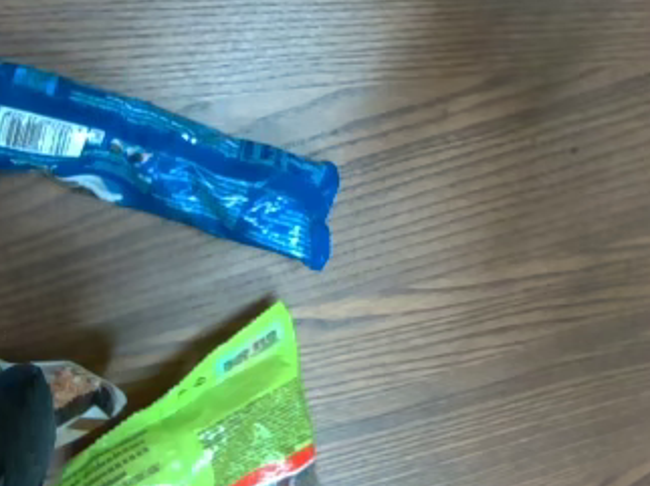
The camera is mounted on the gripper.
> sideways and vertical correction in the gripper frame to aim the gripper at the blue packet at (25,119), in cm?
Left: 15.9 cm / down: 3.4 cm
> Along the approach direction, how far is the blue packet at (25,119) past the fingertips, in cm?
19.5 cm
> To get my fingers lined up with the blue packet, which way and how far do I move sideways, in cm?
Left: 15.9 cm
